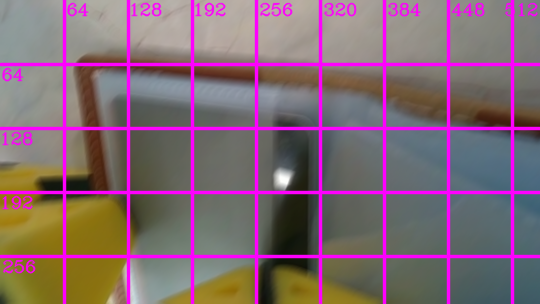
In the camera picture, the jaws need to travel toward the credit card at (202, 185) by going up.
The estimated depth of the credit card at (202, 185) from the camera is 10.2 centimeters.
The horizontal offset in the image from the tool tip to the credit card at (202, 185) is 1.6 centimeters left.
